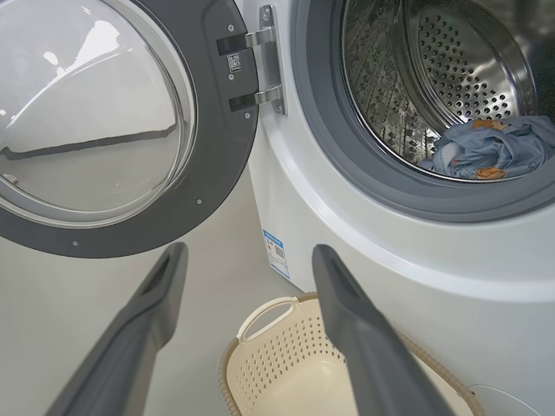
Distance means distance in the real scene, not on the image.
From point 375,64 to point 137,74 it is 38 centimeters.
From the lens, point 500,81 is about 51 centimeters away.
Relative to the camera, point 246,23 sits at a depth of 40 centimeters.
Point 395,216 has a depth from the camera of 39 centimeters.
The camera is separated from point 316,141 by 44 centimeters.
